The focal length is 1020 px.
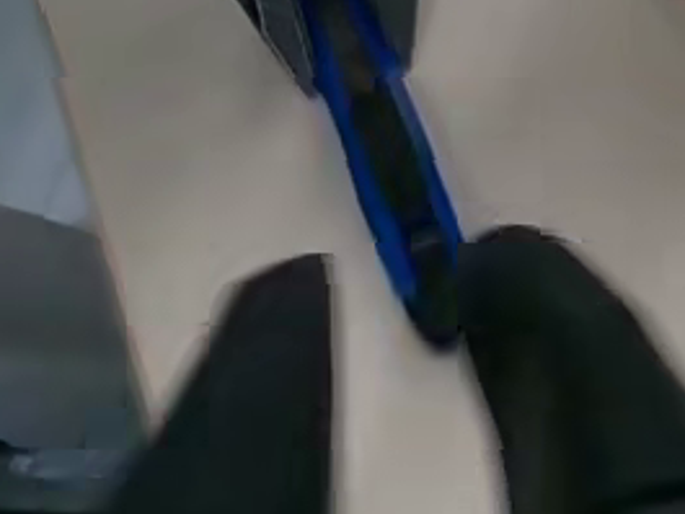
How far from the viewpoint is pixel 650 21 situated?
21.0 cm

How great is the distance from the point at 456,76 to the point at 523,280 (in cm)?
13.5

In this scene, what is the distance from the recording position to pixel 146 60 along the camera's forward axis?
22.5cm

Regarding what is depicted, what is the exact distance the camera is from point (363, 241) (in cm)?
19.6

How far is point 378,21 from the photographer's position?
20.1 centimetres

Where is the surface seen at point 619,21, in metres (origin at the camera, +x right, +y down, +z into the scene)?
(0.058, -0.050, 0.212)

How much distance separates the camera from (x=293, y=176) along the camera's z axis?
0.674 feet

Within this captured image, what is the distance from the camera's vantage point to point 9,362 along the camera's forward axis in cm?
38.9

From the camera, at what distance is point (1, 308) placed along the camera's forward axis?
1.289 feet

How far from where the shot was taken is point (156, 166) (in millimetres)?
214

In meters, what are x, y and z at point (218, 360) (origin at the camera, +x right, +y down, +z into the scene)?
(-0.009, 0.007, 0.075)

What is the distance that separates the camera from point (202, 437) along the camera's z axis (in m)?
0.065

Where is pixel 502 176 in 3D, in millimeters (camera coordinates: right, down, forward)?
(32, -16, 202)
